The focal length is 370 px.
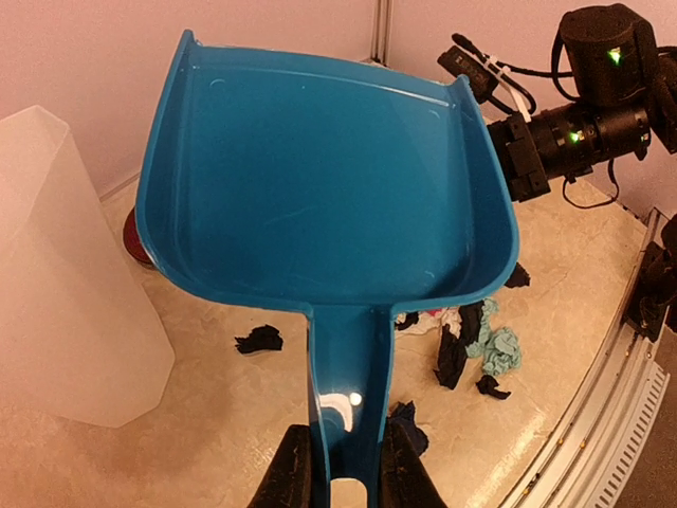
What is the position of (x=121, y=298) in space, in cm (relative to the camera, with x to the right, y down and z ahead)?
(-17.8, 3.6, 26.9)

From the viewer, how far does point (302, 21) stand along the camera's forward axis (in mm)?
647

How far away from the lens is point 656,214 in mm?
543

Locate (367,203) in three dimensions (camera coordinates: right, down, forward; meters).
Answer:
(0.009, -0.017, 0.125)

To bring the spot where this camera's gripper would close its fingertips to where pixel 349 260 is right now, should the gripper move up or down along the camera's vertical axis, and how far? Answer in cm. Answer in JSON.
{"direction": "up", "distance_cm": 4.9}

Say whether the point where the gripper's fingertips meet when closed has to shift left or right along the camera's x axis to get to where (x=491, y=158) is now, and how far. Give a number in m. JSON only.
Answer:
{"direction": "right", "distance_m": 0.054}

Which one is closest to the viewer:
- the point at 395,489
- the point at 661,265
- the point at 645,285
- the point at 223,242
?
the point at 395,489

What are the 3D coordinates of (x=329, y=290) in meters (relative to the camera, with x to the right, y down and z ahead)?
(-0.003, 0.011, 0.113)

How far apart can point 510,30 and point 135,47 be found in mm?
674

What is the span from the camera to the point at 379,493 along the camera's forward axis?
0.07 meters

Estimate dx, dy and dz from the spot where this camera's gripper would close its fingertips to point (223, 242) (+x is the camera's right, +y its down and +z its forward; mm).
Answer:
(-37, -54, 17)

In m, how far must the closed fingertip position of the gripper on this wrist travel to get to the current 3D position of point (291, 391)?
0.31

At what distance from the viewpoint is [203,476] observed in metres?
0.32

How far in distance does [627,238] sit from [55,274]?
0.74 m

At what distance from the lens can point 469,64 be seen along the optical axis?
27.3 cm

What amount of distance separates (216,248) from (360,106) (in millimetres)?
77

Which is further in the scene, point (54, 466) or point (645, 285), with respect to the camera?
point (645, 285)

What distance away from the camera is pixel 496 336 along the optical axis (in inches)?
15.48

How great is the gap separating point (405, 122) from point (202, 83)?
0.265 feet

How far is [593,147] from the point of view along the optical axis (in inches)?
9.48

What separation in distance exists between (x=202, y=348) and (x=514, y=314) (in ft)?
1.25

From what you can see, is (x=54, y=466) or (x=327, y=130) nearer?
(x=327, y=130)

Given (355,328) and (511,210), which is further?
(511,210)

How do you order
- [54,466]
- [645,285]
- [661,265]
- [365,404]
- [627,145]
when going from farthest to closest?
[645,285] > [661,265] > [54,466] > [627,145] > [365,404]

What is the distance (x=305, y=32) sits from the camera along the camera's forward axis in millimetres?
672

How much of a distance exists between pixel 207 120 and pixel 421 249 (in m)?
0.09

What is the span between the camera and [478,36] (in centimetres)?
65.2
